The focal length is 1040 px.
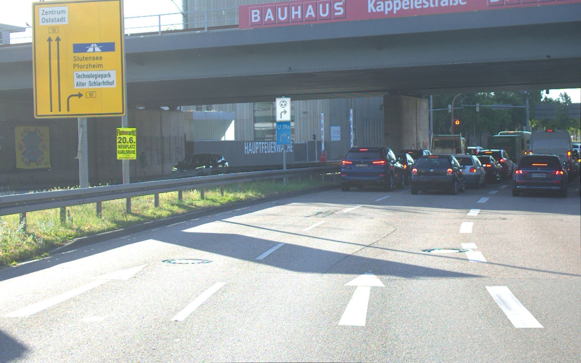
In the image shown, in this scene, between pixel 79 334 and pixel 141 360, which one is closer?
pixel 141 360

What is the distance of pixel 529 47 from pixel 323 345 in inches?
1350

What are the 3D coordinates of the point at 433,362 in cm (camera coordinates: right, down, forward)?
(111, 141, 799)

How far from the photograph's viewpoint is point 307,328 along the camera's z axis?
377 inches

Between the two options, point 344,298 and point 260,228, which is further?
point 260,228

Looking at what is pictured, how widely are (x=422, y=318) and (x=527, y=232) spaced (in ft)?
38.2

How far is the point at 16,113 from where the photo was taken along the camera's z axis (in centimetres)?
5821

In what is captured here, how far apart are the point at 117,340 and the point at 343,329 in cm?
205

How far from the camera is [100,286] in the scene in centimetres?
1207

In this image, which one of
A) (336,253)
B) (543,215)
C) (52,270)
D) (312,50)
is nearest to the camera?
(52,270)

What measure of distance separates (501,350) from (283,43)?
38.5 m

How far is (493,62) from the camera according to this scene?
139 feet

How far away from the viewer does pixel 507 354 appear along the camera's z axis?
27.3 ft

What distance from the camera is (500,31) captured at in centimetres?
4152

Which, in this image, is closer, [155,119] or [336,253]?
[336,253]

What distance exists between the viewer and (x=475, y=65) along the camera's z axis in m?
44.1

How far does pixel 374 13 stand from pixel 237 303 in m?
32.2

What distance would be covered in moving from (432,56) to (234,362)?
119 ft

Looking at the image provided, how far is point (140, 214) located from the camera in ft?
72.6

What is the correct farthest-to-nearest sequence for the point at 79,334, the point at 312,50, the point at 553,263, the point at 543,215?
the point at 312,50, the point at 543,215, the point at 553,263, the point at 79,334

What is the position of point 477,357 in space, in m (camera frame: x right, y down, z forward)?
(1.48, 1.40, 8.12)

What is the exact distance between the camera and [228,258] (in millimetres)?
15636

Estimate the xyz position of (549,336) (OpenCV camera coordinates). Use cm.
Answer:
(226, 137, 900)
